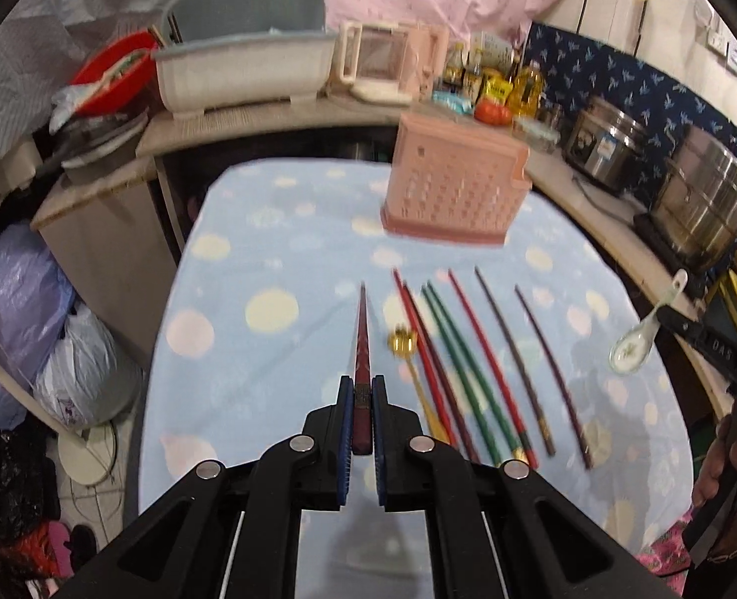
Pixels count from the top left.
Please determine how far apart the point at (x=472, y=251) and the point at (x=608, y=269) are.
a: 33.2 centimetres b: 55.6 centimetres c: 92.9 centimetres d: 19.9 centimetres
a
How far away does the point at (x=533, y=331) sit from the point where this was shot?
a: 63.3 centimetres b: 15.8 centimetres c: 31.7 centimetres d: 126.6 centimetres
c
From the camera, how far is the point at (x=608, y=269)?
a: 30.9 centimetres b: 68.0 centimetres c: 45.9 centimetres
c
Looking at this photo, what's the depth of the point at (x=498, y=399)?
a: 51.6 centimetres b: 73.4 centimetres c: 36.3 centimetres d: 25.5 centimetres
d
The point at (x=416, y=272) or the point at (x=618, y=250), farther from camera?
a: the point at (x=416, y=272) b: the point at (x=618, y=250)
b
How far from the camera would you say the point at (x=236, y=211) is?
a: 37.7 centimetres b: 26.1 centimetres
a
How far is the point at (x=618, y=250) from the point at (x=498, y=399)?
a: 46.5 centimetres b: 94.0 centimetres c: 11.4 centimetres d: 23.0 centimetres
a
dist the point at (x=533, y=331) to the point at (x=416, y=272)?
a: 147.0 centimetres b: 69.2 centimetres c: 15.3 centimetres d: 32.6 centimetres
c
